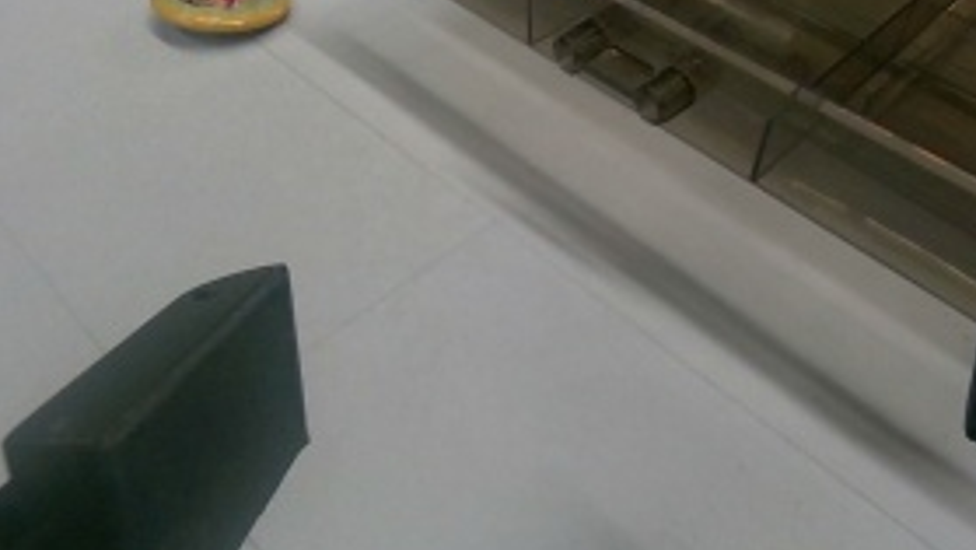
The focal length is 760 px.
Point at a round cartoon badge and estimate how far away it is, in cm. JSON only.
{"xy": [215, 1], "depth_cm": 25.2}
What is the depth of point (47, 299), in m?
0.181
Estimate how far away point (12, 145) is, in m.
0.214
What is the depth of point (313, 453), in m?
0.161
